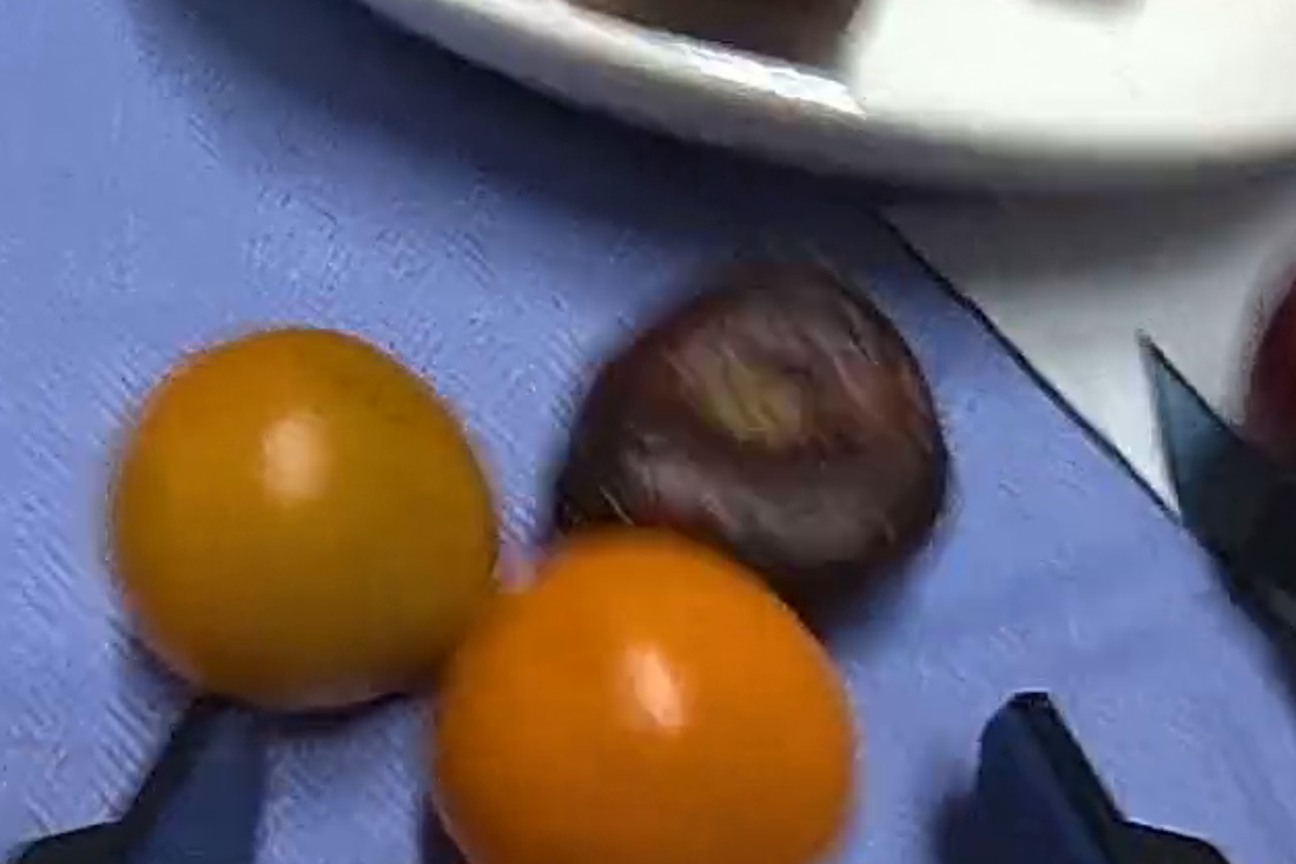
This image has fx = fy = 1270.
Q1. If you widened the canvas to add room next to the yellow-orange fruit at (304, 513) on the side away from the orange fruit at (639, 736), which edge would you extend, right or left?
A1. left

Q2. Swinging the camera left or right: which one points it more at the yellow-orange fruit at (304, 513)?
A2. left

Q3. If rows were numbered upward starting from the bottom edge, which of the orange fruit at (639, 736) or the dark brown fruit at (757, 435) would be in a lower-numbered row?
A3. the orange fruit

